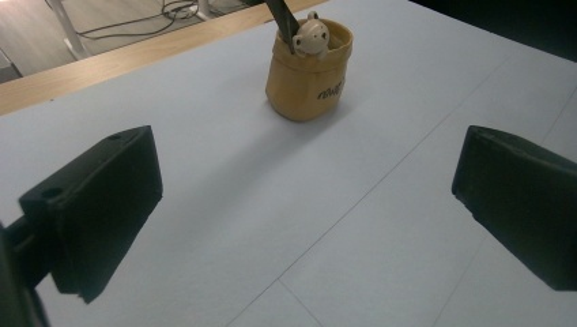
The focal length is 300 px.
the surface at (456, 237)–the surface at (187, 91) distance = 30.5 centimeters
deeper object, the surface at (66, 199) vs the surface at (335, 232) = The surface at (335, 232)
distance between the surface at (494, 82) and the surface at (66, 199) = 48.6 centimeters
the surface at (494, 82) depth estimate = 39.9 centimeters
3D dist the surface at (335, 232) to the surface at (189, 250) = 11.1 centimeters
